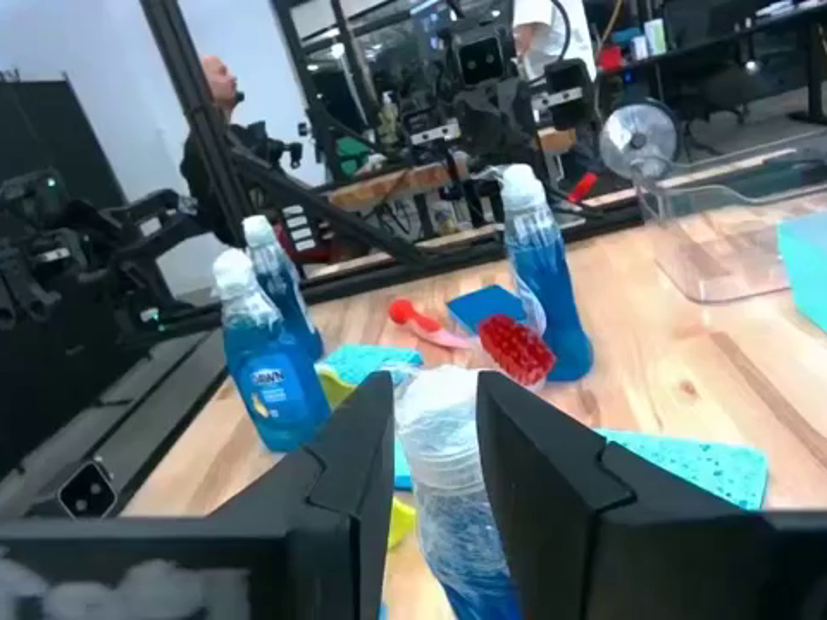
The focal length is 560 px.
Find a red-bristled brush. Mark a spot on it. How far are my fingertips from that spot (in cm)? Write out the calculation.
Where the fingertips would meet: pixel (448, 400), depth ≈ 10.9 cm
Red-bristled brush: pixel (512, 345), depth ≈ 42.1 cm
Forward = object depth − fingertip depth = 42.1 − 10.9 = 31.2 cm
Right of the fingertips ≈ 7.9 cm
Down from the fingertips ≈ 1.2 cm
Distance = √(forward² + right² + down²) = √(31.2² + 7.9² + 1.2²) = 32.2 cm
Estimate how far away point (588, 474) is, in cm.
6.6
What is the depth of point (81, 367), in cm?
294.1
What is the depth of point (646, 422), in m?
0.365
